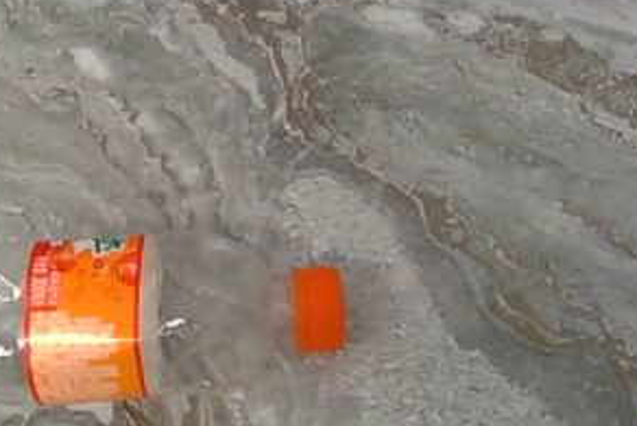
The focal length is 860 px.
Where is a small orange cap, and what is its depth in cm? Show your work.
Position in the image: (317, 287)
Endpoints: (319, 267), (319, 352)
Size in pixels = 352 − 267 = 85 px
Real size ≈ 2.9 cm
Depth = focal length × real size / size in pixels = 860 × 2.9 / 85 = 29.3 cm
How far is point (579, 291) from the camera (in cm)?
30.7
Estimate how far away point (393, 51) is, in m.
0.396
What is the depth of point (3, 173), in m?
0.410
